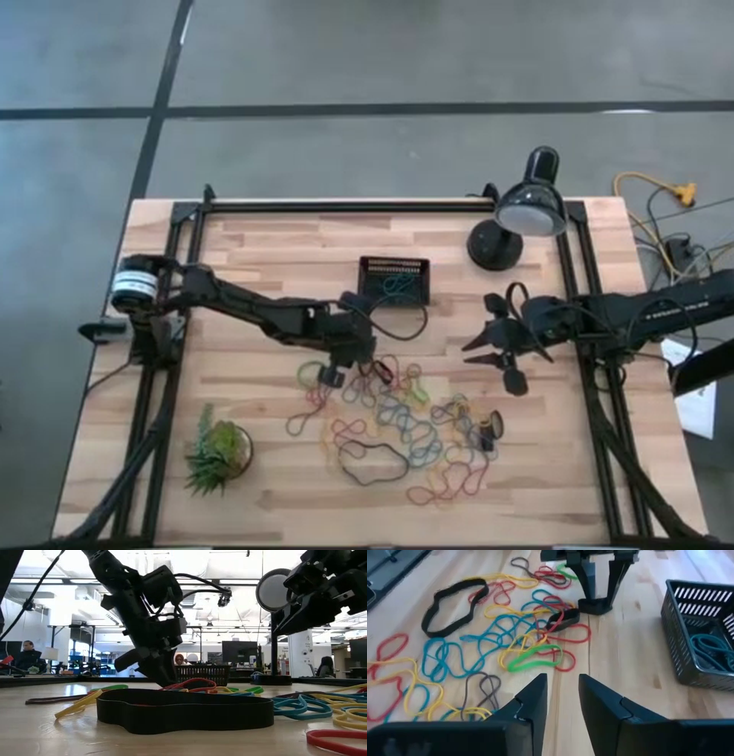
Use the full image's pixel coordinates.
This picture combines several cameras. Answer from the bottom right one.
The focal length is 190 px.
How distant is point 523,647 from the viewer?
26.0 cm

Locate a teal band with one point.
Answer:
[711, 644]

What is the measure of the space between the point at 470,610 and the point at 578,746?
248mm

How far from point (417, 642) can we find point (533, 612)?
174 mm

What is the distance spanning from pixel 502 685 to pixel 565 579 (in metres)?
0.240

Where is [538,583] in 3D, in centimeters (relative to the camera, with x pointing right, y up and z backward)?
(-2.1, 12.9, -35.3)

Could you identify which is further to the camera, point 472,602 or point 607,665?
point 472,602

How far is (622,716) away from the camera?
0.204 ft

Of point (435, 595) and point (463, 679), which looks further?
point (435, 595)

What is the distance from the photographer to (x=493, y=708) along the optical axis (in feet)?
0.687

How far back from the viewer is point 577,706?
210 mm

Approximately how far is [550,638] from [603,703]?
0.200m

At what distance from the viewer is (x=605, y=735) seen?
0.072 m

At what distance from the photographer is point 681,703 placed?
0.211 meters

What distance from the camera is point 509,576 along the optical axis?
36.6 centimetres

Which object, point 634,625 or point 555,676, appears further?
point 634,625

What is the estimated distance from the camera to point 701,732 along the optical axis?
0.035 m

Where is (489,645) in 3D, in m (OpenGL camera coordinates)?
(-0.084, 0.009, -0.263)
